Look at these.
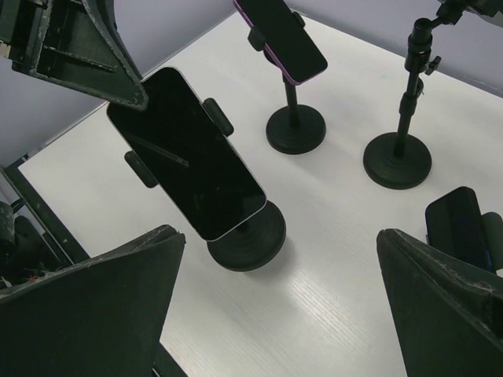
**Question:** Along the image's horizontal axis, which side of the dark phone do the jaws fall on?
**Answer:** Left.

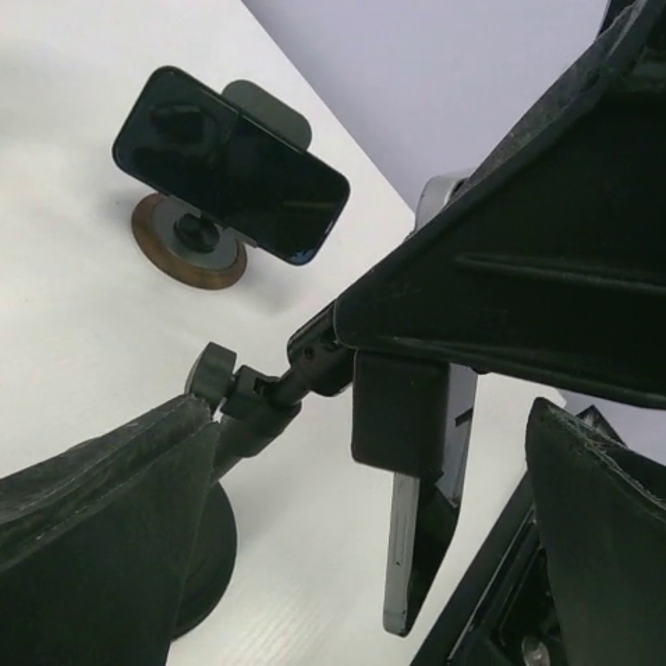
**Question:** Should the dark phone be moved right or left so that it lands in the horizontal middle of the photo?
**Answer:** Right.

